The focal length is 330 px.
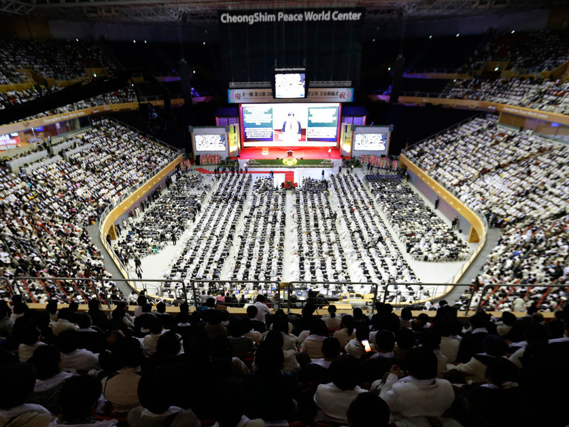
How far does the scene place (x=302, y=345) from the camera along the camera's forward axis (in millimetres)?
5141

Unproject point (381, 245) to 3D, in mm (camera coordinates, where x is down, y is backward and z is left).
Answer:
(1868, -18828, -5577)

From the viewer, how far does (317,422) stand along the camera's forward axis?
3389mm

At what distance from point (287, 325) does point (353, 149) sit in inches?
1253

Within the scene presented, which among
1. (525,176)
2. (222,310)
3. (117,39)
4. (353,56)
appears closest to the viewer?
(222,310)

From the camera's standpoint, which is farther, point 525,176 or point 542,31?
point 542,31

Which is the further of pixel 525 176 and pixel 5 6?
pixel 5 6

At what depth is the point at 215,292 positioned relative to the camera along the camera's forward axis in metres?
13.0

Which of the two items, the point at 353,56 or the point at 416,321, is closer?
the point at 416,321

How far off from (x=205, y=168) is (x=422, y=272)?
24.9m

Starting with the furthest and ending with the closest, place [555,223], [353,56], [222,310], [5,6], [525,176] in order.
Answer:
[353,56] > [5,6] > [525,176] > [555,223] > [222,310]

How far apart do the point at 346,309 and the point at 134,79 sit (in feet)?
122

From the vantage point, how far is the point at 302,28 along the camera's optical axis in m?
32.9

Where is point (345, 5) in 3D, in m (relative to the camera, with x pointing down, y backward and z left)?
(-20.14, -31.53, -5.85)

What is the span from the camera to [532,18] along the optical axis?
31.5 meters

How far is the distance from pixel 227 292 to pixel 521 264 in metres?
11.6

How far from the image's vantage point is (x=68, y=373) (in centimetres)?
363

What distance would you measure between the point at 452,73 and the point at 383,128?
9.32 m

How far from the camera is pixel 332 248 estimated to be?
738 inches

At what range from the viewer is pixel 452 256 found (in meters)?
17.5

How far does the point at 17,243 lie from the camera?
13342mm

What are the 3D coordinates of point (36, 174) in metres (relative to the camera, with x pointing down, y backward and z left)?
(-2.38, -20.08, 15.11)

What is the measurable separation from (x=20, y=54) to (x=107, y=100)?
7.21 meters
